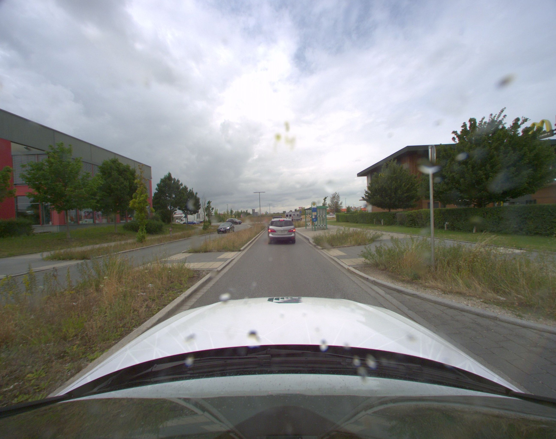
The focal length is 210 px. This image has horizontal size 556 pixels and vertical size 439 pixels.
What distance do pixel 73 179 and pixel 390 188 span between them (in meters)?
28.1

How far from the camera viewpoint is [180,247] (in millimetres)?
13398

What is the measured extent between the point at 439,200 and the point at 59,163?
2811 centimetres

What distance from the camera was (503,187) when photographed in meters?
10.1

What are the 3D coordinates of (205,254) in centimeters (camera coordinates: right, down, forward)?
(-347, 163, 945)

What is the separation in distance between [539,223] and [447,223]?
4.04 metres

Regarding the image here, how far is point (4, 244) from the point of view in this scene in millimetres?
14306

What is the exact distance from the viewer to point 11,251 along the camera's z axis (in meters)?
12.8

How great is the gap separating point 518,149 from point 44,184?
1156 inches

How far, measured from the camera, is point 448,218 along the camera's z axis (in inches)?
540

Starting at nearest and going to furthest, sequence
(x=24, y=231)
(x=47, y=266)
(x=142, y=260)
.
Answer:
(x=142, y=260) < (x=47, y=266) < (x=24, y=231)

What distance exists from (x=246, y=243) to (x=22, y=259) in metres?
11.7

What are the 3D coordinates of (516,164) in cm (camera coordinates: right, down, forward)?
(1137, -258, 1007)

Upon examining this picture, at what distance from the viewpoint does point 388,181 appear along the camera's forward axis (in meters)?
21.9

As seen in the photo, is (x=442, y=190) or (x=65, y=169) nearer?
(x=442, y=190)

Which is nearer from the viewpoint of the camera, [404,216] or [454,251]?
[454,251]

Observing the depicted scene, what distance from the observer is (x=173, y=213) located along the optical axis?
118ft

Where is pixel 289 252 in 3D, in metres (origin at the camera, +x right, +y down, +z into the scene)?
(0.35, 1.54, 9.57)

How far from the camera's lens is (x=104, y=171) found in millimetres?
20963

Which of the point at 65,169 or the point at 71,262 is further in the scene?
the point at 65,169

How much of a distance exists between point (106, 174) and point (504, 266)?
28.1 meters

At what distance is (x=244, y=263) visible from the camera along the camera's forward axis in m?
7.22

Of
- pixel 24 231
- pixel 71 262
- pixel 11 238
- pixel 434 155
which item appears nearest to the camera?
pixel 434 155
